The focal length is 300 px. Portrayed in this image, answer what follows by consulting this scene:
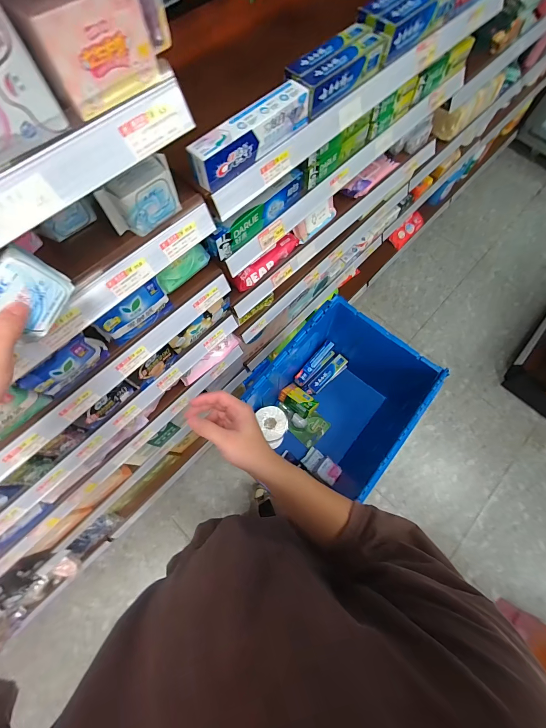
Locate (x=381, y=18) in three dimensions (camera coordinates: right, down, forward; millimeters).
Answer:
(192, -613, 525)

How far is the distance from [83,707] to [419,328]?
206.7 cm

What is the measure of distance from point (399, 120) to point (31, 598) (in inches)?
84.01

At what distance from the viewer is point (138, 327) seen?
1.776 feet

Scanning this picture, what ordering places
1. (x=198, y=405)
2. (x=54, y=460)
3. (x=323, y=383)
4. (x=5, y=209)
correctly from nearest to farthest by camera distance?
(x=5, y=209) < (x=198, y=405) < (x=54, y=460) < (x=323, y=383)

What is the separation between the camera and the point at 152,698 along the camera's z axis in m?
0.25

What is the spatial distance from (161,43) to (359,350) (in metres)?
0.98

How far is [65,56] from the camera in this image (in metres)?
0.24

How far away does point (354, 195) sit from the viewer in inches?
34.62

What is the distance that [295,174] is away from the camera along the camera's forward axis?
0.59 m

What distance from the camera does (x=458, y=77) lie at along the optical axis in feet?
2.71

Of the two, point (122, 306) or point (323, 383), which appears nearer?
point (122, 306)

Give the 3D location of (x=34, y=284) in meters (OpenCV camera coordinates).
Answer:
(-0.247, -0.082, 0.306)

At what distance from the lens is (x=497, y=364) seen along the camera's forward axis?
1839 millimetres

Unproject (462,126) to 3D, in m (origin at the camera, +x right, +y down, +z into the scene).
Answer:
(0.797, -0.995, 1.242)

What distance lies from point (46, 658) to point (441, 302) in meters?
2.90

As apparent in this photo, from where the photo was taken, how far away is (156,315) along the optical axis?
21.78 inches

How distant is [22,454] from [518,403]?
220.7 centimetres

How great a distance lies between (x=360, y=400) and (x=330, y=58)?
101.7cm

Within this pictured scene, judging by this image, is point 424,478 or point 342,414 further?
point 424,478

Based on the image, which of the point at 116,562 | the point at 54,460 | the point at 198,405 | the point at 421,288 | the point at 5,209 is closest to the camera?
the point at 5,209

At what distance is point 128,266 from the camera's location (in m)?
0.41

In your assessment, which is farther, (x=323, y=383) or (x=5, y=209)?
(x=323, y=383)
